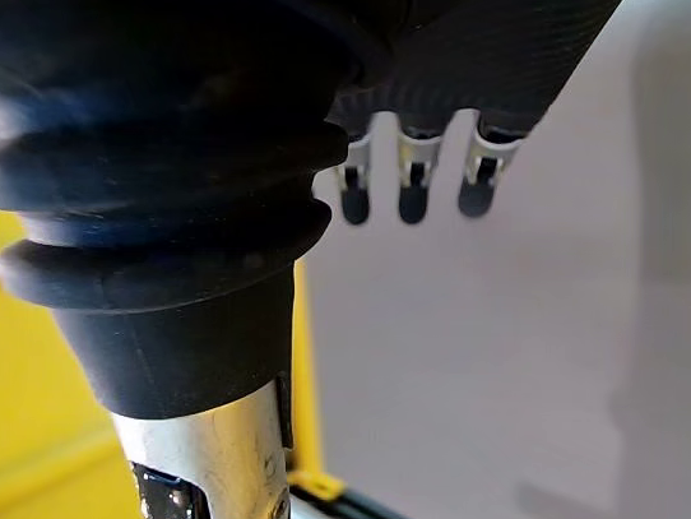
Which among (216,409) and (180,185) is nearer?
(180,185)

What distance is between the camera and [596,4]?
2.48 inches

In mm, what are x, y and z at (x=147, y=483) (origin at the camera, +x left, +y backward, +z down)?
(46, -90, 52)

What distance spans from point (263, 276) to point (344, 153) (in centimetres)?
2.7

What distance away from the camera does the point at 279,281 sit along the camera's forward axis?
8.4cm

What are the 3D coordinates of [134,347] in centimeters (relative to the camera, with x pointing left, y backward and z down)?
(4.0, -7.5, 1.7)

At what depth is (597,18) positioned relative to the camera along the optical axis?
67 mm

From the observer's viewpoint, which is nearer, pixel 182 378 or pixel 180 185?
pixel 180 185

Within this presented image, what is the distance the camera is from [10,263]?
6.5 centimetres

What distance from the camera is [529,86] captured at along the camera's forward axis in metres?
0.08

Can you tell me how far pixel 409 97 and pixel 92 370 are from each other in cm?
9.0

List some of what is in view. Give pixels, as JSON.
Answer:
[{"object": "grey wall", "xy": [573, 325]}]

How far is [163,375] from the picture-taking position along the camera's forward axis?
0.254 ft

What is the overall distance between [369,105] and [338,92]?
2.8cm

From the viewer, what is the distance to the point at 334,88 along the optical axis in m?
0.07

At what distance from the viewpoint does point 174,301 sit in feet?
0.20

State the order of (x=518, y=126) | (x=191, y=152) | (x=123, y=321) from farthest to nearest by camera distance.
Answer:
1. (x=518, y=126)
2. (x=123, y=321)
3. (x=191, y=152)

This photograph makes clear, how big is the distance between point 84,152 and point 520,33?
0.07 m
